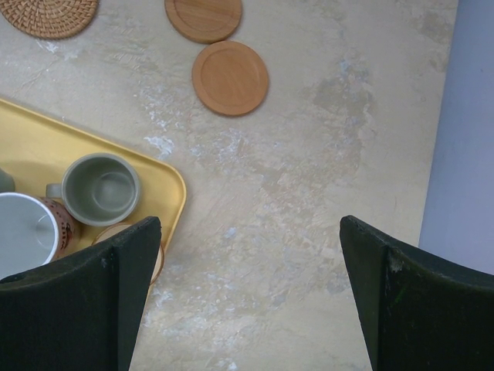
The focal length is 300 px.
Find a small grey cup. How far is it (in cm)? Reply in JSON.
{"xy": [100, 189], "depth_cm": 31.3}
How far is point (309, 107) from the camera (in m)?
0.38
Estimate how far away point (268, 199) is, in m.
0.36
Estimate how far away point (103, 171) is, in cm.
30.4
